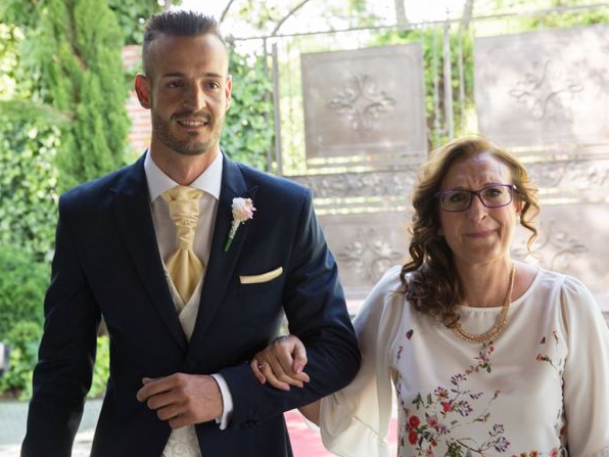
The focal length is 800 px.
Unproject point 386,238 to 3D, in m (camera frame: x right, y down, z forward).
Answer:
(0.64, 0.08, 6.25)

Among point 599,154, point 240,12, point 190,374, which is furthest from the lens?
point 240,12

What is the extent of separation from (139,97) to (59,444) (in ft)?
2.64

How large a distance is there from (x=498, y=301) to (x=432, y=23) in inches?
185

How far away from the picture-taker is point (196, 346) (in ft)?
5.53

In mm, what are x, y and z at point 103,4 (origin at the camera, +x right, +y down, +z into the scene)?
(-1523, -1697, 6090)

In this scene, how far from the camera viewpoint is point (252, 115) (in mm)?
6656

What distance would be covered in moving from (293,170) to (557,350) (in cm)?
492

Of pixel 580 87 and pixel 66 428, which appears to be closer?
pixel 66 428

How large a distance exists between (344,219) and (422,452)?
451 centimetres

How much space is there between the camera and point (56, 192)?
6.46 meters

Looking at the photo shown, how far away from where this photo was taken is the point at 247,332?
173 centimetres

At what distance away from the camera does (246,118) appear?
6605 millimetres

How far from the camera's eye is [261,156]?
6619 millimetres

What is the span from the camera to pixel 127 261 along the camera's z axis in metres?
1.74

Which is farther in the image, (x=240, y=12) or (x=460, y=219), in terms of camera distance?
(x=240, y=12)

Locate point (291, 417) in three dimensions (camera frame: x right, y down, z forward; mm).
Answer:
(-83, 1232, 5225)

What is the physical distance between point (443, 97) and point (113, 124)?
107 inches

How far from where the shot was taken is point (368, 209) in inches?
248

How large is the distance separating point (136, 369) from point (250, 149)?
4928 mm

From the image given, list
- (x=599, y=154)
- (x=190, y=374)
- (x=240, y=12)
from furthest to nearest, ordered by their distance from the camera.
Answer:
(x=240, y=12) > (x=599, y=154) > (x=190, y=374)

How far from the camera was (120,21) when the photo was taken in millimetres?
6598
